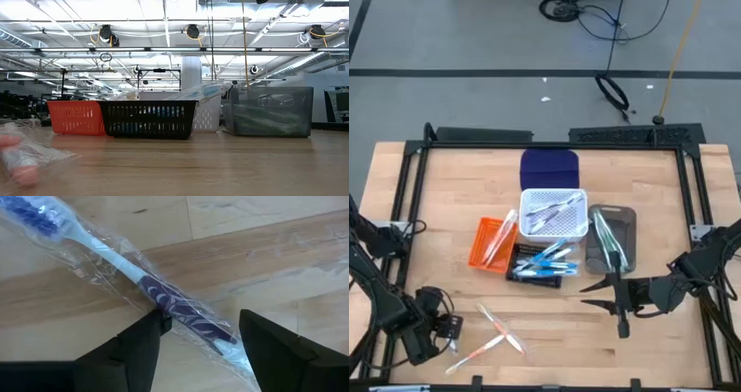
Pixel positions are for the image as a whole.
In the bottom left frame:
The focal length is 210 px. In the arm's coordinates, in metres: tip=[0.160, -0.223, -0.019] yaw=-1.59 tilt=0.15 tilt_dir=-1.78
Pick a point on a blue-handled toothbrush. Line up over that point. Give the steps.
Blue-handled toothbrush: at (120, 266)
Spot straight below the gripper: (198, 316)
Offset right in the image ≈ -0.035 m
Offset up in the image ≈ 0.034 m
Image right, in the arm's axes = (cos(yaw), sin(yaw)) = (cos(-1.59), sin(-1.59)) = (-0.019, -1.000)
Image up, in the arm's axes = (-sin(yaw), cos(yaw)) = (1.000, -0.019)
Move = offset right × image right + offset up × image up = -0.035 × (-0.019, -1.000) + 0.034 × (1.000, -0.019) = (0.035, 0.034) m
Goal = tip + move = (0.160, -0.223) + (0.035, 0.034) = (0.195, -0.189) m
Length of the move = √(0.035² + 0.034²) = 0.049 m
Lined up before the move (within 0.02 m)? 0.049 ≥ 0.02, so no
